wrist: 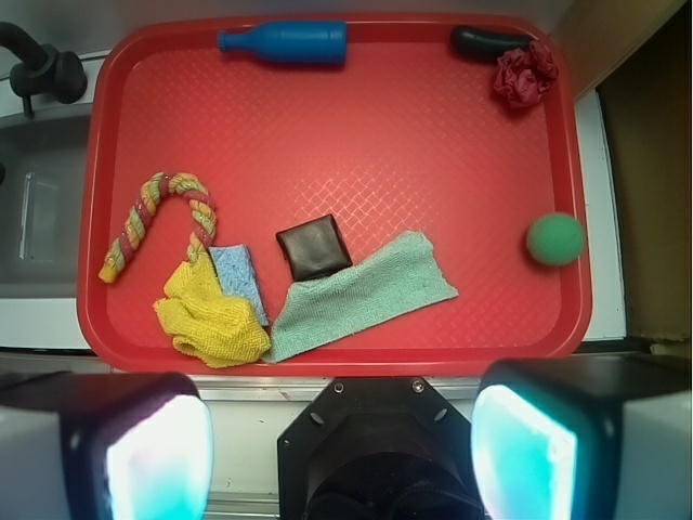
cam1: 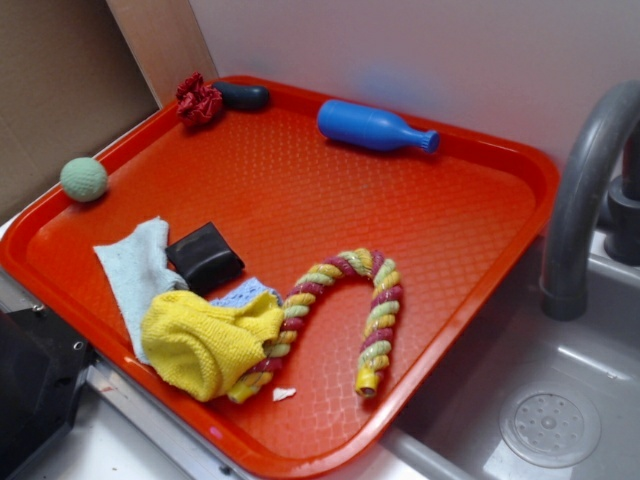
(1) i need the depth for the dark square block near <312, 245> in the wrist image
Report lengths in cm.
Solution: around 28.6 cm
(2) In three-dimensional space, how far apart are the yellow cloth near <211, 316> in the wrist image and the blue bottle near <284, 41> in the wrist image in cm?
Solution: around 23.9 cm
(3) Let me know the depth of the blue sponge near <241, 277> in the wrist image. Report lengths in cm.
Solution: around 28.4 cm
